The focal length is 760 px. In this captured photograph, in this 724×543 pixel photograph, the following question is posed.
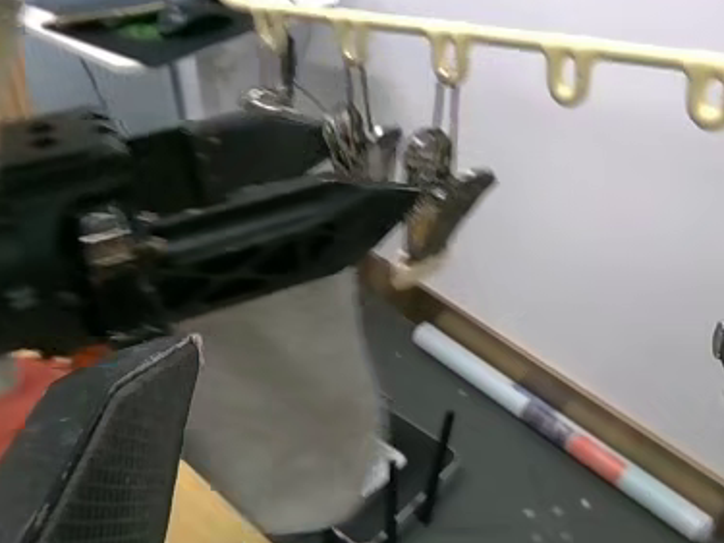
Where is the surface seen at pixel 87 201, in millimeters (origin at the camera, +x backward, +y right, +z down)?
(-167, -60, -15)

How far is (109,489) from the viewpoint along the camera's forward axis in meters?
0.074

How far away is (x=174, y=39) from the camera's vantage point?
0.999 meters

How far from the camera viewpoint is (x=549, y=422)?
48.19 inches

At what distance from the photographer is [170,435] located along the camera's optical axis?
0.095 metres

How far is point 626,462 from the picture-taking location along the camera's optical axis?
3.793 feet

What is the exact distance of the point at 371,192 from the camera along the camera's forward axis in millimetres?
182

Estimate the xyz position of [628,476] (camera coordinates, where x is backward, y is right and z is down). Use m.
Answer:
(-1.139, 0.410, 0.314)

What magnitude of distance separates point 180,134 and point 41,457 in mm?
132

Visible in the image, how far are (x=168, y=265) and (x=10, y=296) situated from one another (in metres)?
0.034

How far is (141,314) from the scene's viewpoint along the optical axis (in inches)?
6.80

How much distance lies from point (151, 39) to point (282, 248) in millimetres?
913

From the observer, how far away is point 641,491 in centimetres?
112.0

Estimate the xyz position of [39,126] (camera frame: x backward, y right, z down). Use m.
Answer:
(-0.172, -0.072, -0.033)

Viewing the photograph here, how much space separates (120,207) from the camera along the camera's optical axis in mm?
170

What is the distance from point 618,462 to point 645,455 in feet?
0.145
